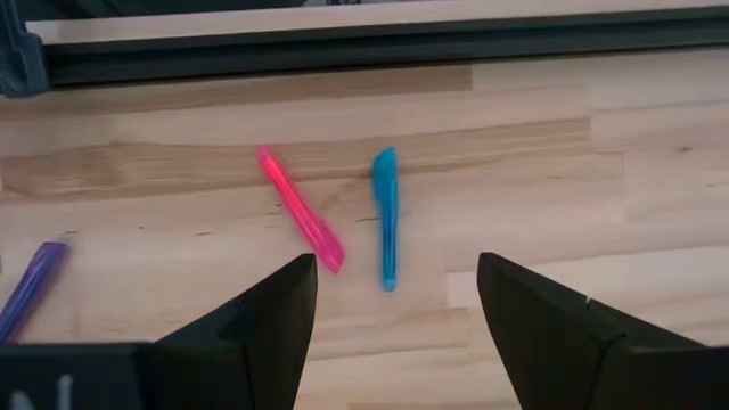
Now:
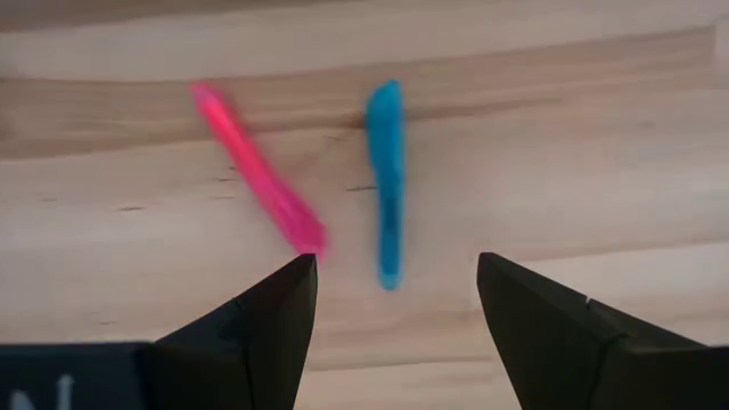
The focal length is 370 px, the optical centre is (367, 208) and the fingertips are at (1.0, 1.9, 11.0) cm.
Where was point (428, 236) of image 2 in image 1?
[415, 252]
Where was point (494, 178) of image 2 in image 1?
[459, 212]
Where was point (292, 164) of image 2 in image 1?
[321, 202]
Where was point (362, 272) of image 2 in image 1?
[369, 280]
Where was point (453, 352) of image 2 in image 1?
[435, 341]
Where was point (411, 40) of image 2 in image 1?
[403, 122]
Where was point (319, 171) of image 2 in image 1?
[339, 207]
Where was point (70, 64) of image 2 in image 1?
[169, 134]
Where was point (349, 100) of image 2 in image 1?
[361, 159]
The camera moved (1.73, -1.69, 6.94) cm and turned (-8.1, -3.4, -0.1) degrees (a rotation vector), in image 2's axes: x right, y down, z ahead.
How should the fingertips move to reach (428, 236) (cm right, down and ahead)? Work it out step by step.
Match in image 1: (415, 252)
Lens distortion: small
Without the rotation = (415, 252) rotated by (8.1, 3.4, 0.1) degrees = (437, 200)
Shift in y = 200 − 236 = -36 px
Pixels from centre = 200 − 208 = -8 px
Depth = (focal length × move down − pixels from centre × move ahead) ÷ shift = (370 × (-1.69) − (-8) × 6.94) ÷ (-36) = (-625.3 − (-55.52)) ÷ (-36) = -569.78 ÷ (-36) = 15.8 cm
Right of the camera = (x − centre x) × depth ÷ focal length = (428 − 367) × 15.8 ÷ 370 = 2.6 cm
Down from the camera = (y − centre y) × depth ÷ focal length = (236 − 208) × 15.8 ÷ 370 = 1.2 cm
Offset = (right, down, depth) − fingertips = (2.6, 1.2, 15.8) − (1.0, 1.9, 11.0) = (1.6, -0.7, 4.8) cm
Would the fingertips close on that exact spot? no
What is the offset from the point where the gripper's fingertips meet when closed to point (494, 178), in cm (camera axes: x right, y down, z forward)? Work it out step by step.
Match in image 1: (459, 212)
Lens distortion: small
Without the rotation = (459, 212) rotated by (8.1, 3.4, 0.1) degrees = (484, 159)
Shift in y = 159 − 178 = -19 px
Pixels from centre = 159 − 208 = -49 px
Depth = (focal length × move down − pixels from centre × move ahead) ÷ shift = (370 × (-1.69) − (-49) × 6.94) ÷ (-19) = (-625.3 − (-340.06)) ÷ (-19) = -285.24 ÷ (-19) = 15.0 cm
Right of the camera = (x − centre x) × depth ÷ focal length = (494 − 367) × 15.0 ÷ 370 = 5.1 cm
Down from the camera = (y − centre y) × depth ÷ focal length = (178 − 208) × 15.0 ÷ 370 = -1.2 cm
Offset = (right, down, depth) − fingertips = (5.1, -1.2, 15.0) − (1.0, 1.9, 11.0) = (4.1, -3.1, 4.0) cm
Would the fingertips close on that exact spot? no
